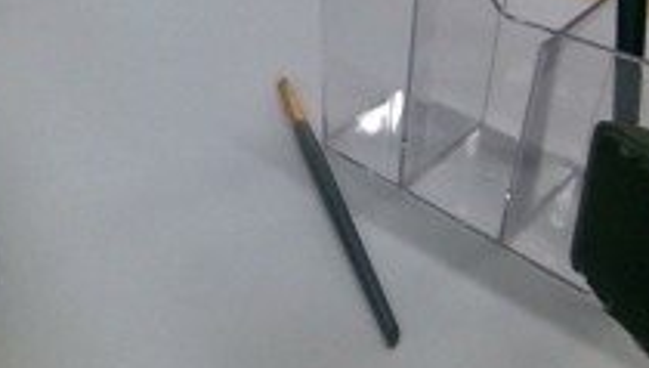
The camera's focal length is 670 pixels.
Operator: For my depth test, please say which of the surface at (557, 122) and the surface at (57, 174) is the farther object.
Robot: surface at (57, 174)
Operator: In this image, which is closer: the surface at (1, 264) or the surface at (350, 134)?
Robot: surface at (1, 264)
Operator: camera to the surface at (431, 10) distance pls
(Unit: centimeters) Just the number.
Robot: 21.2
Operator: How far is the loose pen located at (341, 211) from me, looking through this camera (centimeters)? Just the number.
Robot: 25.3
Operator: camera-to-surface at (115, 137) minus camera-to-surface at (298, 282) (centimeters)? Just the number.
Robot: 5.7
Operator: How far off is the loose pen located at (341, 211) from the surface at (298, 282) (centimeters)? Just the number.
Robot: 3.3
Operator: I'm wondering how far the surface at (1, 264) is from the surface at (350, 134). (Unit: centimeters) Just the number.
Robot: 14.2
